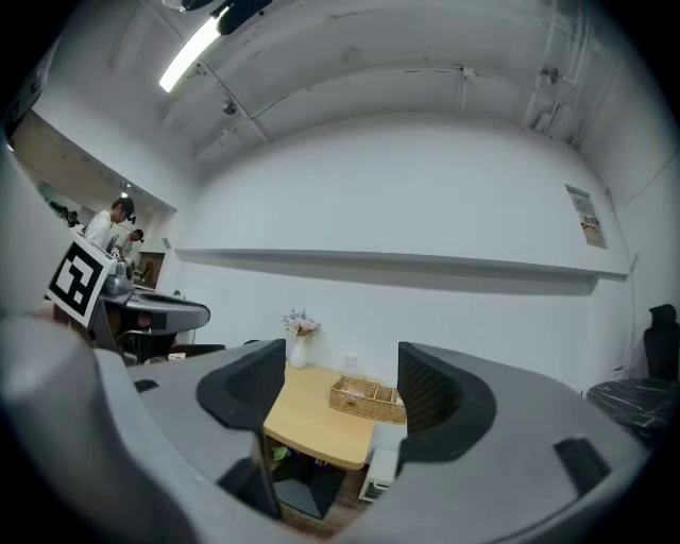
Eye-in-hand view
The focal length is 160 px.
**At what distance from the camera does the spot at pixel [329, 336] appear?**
Close to 100.1 cm.

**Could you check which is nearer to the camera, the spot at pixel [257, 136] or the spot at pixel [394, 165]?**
I'd say the spot at pixel [394, 165].

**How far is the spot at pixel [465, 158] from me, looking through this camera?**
The camera is 88.2 cm from the spot at pixel [465, 158].

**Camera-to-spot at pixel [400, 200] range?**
94.1 cm from the camera.

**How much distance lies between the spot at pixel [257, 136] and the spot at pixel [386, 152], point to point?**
Around 188.4 cm.

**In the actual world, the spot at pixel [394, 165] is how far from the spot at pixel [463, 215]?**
They're about 60.9 cm apart.

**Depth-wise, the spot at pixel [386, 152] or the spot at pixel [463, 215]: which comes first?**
That's the spot at pixel [463, 215].

